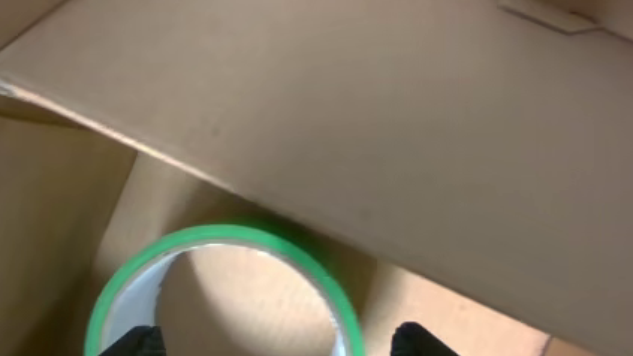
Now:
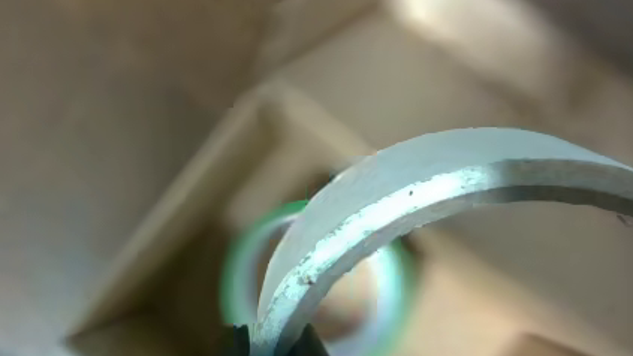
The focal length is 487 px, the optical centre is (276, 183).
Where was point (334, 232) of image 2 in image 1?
moved
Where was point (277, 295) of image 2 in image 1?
moved
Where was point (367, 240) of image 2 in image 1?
moved
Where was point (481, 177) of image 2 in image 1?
moved
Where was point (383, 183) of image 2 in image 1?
moved
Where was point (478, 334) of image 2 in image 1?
[486, 336]
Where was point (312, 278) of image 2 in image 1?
moved
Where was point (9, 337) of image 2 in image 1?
out of view
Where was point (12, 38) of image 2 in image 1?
out of view
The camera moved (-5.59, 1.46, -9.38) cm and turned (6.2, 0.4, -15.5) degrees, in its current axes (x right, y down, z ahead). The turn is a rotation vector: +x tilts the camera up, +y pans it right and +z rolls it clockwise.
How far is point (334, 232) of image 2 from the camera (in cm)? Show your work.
Same point in image 1: it moved, so can't triangulate
Depth ≈ 7.4 cm
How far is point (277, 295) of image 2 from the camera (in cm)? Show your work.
Same point in image 1: it moved, so can't triangulate
Depth ≈ 7.8 cm
